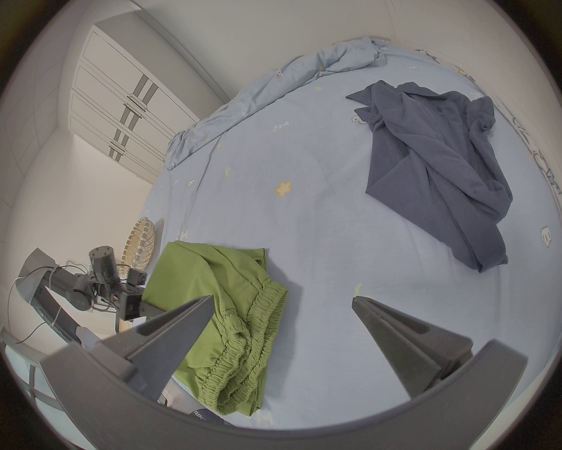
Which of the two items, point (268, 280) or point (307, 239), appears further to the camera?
point (307, 239)

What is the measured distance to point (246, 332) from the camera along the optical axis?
15.1 cm

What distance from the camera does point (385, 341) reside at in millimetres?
51

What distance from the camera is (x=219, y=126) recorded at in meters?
0.628

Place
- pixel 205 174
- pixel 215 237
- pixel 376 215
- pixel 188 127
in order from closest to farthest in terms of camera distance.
1. pixel 376 215
2. pixel 215 237
3. pixel 205 174
4. pixel 188 127

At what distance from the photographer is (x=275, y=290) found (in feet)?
0.592

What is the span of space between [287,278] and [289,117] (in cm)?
43.8

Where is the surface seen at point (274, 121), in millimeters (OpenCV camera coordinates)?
(-19, -330, 424)

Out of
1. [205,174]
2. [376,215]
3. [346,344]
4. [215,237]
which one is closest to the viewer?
[346,344]

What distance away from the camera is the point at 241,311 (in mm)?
170

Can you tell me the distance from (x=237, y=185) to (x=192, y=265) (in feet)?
0.715

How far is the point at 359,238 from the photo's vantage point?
0.185 metres

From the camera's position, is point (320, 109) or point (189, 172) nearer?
point (320, 109)

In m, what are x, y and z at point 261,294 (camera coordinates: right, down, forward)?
(-0.024, 0.086, 0.179)

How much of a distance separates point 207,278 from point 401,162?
34.2 centimetres

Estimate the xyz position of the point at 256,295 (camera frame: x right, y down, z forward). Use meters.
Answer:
(-0.030, 0.089, 0.180)

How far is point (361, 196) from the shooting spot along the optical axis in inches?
8.09

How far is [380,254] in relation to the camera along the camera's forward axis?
16.4 centimetres

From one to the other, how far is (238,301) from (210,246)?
0.112 metres

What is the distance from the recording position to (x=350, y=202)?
210 millimetres

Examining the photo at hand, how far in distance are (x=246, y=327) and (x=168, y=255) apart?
21.2 cm

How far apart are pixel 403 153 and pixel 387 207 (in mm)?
104

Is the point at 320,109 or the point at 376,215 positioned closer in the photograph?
the point at 376,215
